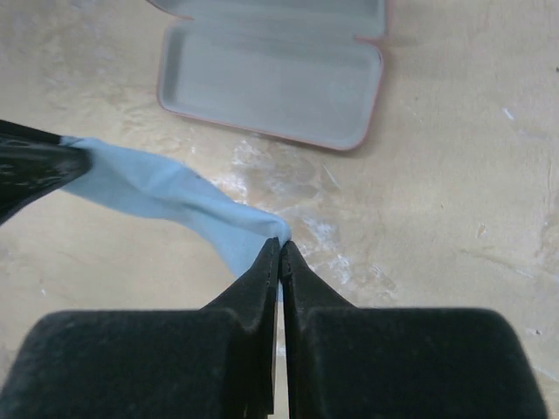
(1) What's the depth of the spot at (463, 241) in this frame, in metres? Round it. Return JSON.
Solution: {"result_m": 0.22}
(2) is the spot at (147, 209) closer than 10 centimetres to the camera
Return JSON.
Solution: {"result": false}
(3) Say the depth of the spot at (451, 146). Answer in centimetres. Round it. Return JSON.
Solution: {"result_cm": 22}
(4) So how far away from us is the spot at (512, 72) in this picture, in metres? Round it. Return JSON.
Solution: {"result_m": 0.20}
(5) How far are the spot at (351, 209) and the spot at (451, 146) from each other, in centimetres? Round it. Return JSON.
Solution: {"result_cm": 8}
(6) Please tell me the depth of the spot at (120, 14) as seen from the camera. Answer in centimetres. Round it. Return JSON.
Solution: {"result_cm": 28}
